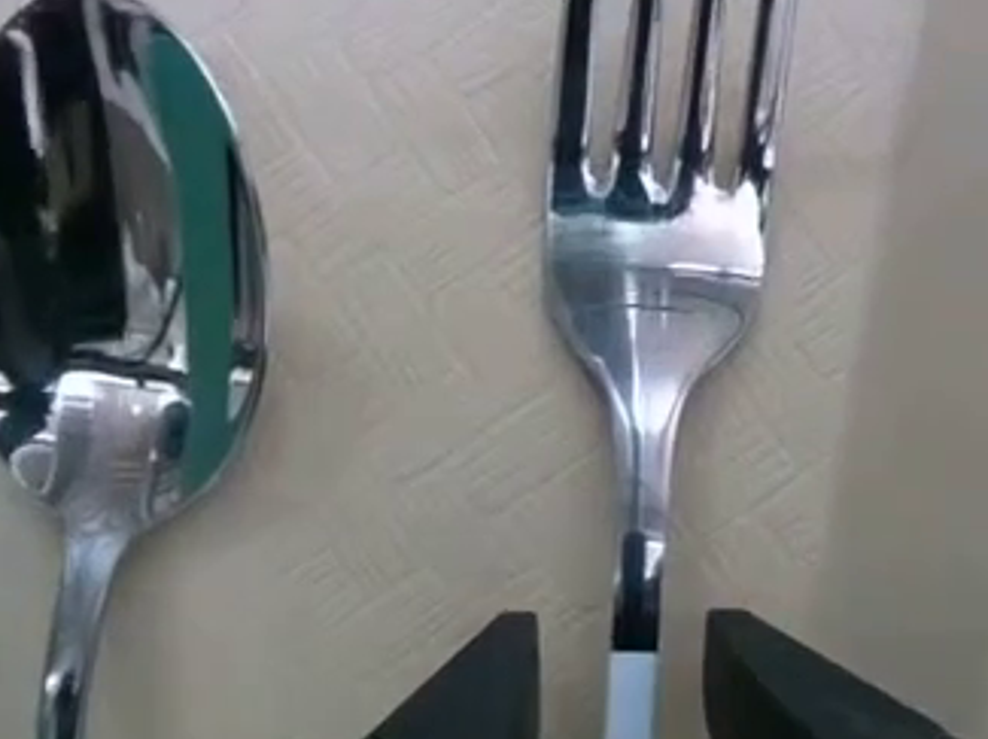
- From the camera's view, which side of the spoon at [98, 275] should I push, right or left, to slide it toward the fork at [661, 202]?
= left
- To line the fork at [661, 202] up vertically with the spoon at [98, 275] in the picture, must the fork at [661, 202] slide to the right?
= no
